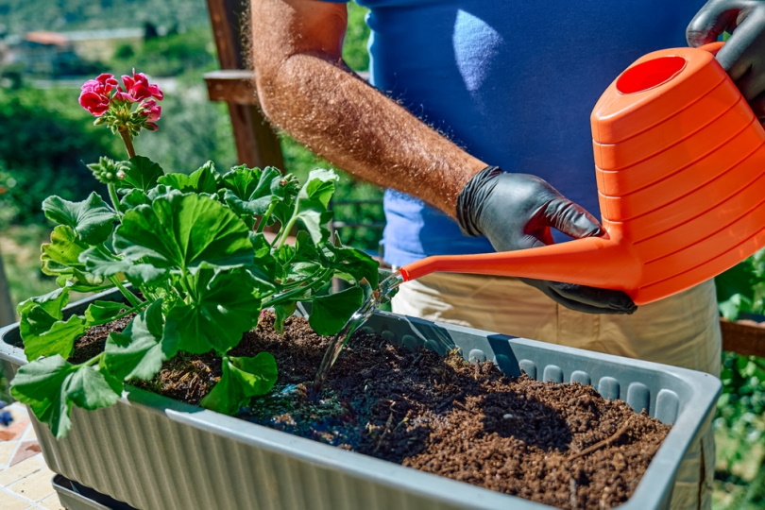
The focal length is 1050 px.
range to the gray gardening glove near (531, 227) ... 1.05 m
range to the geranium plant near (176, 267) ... 0.89 m
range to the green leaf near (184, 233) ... 0.87 m
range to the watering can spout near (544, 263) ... 0.95 m
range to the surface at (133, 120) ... 0.99 m
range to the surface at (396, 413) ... 0.92 m
